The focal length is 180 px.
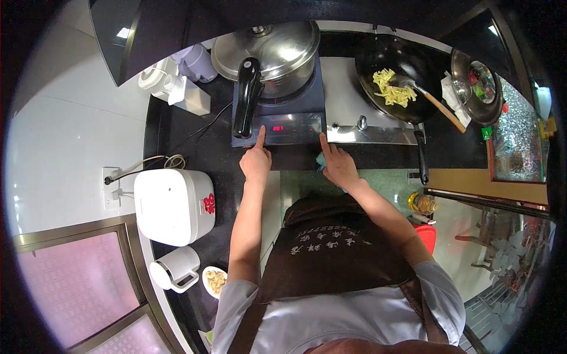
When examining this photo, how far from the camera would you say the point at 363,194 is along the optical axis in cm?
41.5

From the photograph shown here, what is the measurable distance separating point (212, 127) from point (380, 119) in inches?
28.05

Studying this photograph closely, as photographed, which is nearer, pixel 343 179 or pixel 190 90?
pixel 343 179

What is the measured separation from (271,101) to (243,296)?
53.7cm

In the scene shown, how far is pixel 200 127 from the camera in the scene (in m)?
0.751

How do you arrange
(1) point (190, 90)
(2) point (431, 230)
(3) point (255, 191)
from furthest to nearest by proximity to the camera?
(2) point (431, 230) > (1) point (190, 90) > (3) point (255, 191)

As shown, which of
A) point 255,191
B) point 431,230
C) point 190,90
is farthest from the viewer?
point 431,230

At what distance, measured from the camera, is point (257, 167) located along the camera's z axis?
458mm

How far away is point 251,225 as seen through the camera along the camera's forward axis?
41.8 cm

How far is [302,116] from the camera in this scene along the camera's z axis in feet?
1.735

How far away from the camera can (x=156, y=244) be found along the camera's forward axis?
0.696 metres

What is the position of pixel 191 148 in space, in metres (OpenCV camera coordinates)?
(-0.428, -0.127, 0.760)

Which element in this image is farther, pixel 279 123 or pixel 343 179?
pixel 279 123

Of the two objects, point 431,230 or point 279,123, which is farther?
point 431,230

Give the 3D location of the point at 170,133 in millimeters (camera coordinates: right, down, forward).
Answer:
(-580, -215, 778)

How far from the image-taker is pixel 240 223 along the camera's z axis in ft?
1.401

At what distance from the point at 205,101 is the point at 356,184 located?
678mm

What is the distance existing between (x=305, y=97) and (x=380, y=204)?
38.0cm

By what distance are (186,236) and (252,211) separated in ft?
0.921

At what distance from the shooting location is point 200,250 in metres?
0.742

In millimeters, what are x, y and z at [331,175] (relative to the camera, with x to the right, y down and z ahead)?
(125, -1, 469)

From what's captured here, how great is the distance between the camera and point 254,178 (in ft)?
1.470

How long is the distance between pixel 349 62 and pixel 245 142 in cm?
57.9
